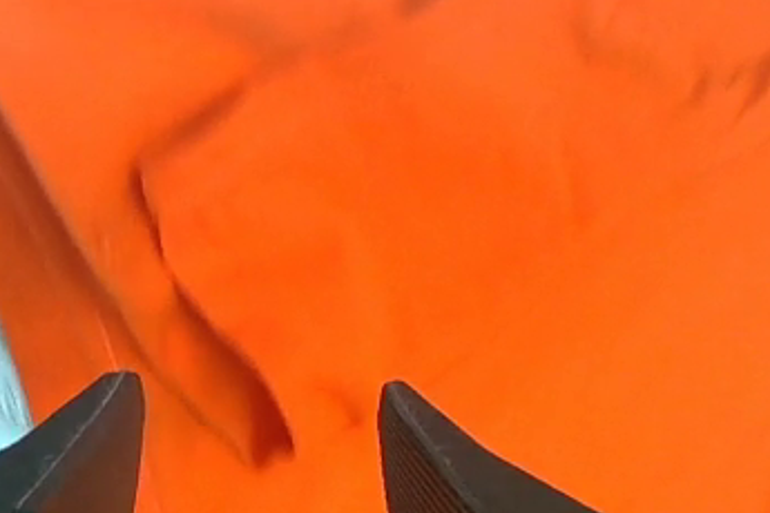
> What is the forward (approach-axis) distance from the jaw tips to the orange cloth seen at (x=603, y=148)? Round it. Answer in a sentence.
Ignoring sideways offset, the orange cloth seen at (x=603, y=148) is ahead of the fingertips along the tool axis by 12 cm.
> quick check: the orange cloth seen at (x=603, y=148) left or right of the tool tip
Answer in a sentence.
Relative to my fingers, the orange cloth seen at (x=603, y=148) is on my right.
